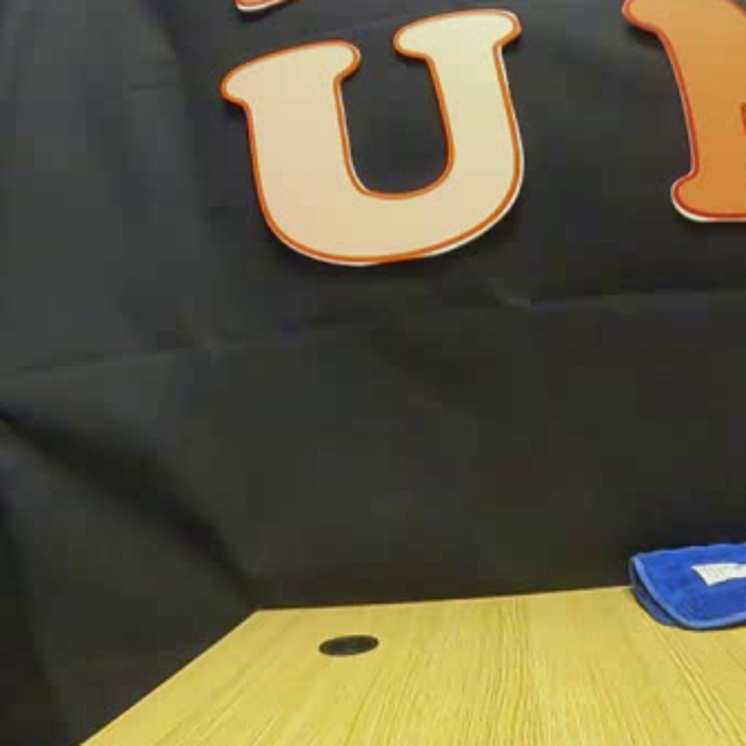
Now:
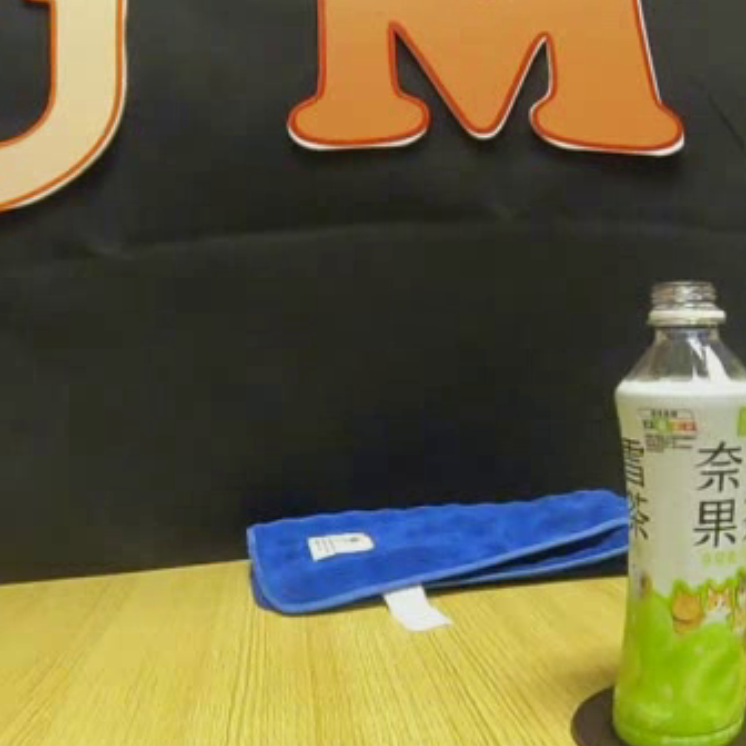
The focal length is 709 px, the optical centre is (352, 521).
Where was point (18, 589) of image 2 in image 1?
[409, 607]
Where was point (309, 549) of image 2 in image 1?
[699, 575]
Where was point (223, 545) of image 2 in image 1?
[599, 571]
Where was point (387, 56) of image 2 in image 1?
[744, 136]
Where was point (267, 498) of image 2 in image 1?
[638, 530]
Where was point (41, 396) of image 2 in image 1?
[456, 430]
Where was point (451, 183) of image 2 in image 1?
out of view
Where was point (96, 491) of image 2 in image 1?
[503, 520]
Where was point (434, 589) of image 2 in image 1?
out of view
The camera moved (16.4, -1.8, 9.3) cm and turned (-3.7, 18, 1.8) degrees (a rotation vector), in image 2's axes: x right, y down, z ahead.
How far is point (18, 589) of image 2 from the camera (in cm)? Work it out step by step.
Match in image 1: (409, 607)
Lens distortion: too large to triangulate
Estimated depth ≈ 65.2 cm
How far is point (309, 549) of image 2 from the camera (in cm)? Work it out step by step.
Match in image 1: (699, 575)
Lens distortion: too large to triangulate
Estimated depth ≈ 61.4 cm
